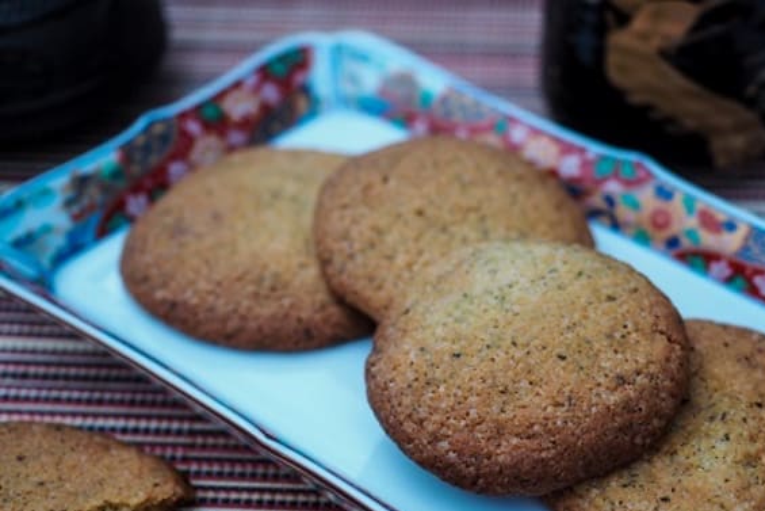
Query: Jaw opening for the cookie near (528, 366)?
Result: 6.8 cm
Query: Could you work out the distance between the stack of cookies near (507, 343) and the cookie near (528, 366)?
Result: 0.8 cm
